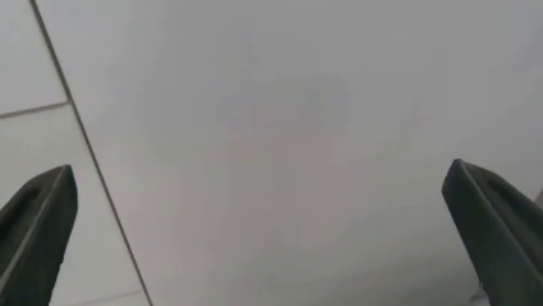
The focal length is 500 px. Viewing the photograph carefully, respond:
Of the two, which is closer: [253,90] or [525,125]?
[253,90]

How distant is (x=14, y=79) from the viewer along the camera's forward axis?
0.824ft

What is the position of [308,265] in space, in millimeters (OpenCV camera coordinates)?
(34, 109, 477)

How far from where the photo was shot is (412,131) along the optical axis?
0.379 meters

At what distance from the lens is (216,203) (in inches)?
14.53

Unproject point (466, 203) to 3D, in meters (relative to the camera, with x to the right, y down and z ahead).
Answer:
(0.045, 0.012, 0.120)

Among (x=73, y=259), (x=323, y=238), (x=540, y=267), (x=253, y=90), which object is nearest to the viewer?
(x=540, y=267)

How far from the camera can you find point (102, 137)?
293 millimetres

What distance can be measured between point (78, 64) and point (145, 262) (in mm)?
194

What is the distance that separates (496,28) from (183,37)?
198mm

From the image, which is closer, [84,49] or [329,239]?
[84,49]

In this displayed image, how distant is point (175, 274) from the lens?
1.379 ft

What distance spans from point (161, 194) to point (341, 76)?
14.3 centimetres

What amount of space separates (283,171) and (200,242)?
9.4cm

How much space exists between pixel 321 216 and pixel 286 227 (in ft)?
0.102

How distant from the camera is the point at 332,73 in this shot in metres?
0.314

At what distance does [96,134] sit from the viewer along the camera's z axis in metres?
0.290

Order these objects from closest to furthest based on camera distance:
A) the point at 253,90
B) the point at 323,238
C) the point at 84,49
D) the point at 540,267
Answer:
the point at 540,267, the point at 84,49, the point at 253,90, the point at 323,238

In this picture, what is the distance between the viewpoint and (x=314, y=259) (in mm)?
473

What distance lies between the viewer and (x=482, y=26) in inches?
12.90

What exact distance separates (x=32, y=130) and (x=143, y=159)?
0.228 ft

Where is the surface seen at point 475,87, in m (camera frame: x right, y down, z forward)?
(0.140, -0.044, 0.366)

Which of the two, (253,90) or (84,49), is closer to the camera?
(84,49)
